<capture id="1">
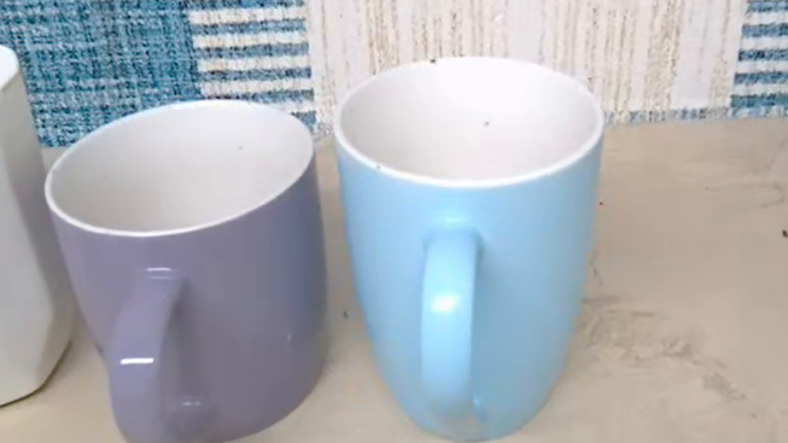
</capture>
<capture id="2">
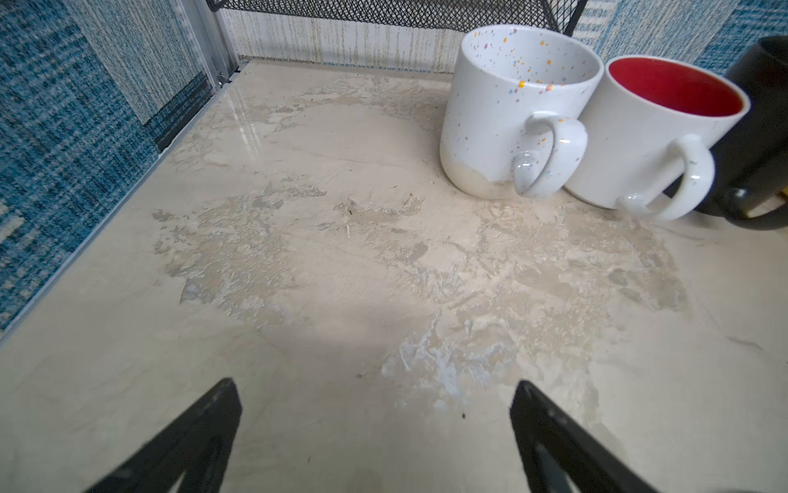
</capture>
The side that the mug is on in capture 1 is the left.
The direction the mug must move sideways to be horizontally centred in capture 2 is left.
